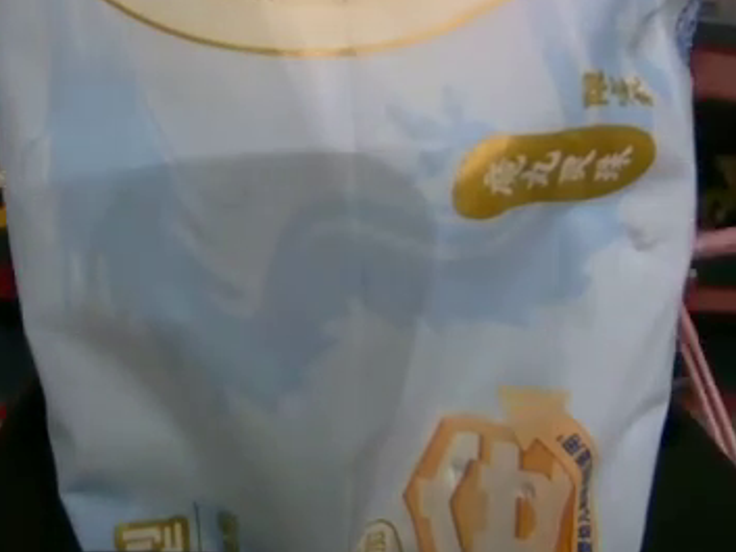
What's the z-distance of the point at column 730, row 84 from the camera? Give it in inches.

22.8 in.

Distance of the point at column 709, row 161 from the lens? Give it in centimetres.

109.5 cm.

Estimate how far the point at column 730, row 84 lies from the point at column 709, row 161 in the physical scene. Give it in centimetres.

56.3 cm.

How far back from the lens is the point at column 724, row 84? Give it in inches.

22.7 in.

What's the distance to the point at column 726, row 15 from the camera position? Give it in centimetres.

55.7 cm.

